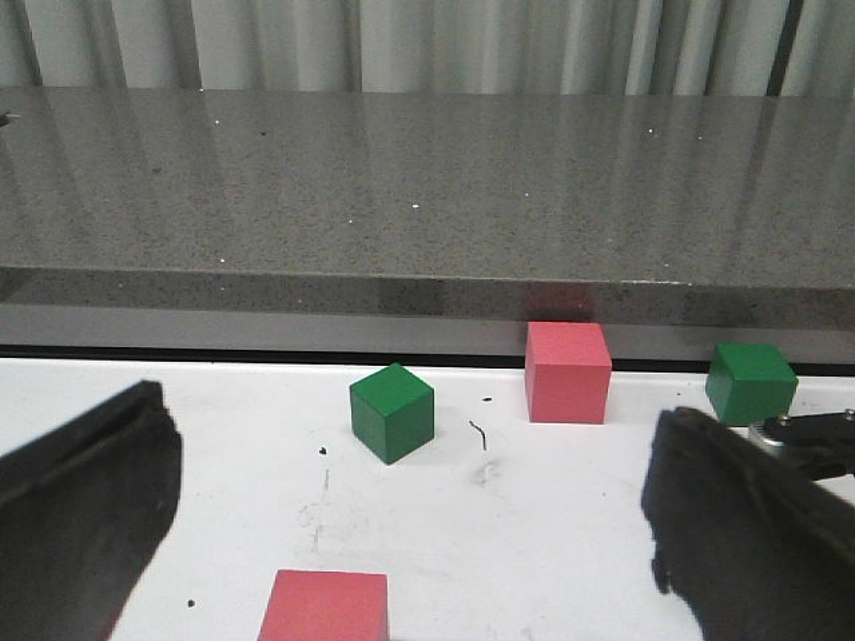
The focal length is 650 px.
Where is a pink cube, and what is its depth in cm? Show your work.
Location: (568, 361)
Endpoints: (568, 322), (568, 422)
Apparent size = 422 − 322 = 100 px
Real size ≈ 8.2 cm
Distance = focal length × real size ÷ apparent size = 650 × 8.2 ÷ 100 = 53.3 cm
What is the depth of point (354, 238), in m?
0.617
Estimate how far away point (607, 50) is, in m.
1.080
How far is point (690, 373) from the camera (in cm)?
58.7
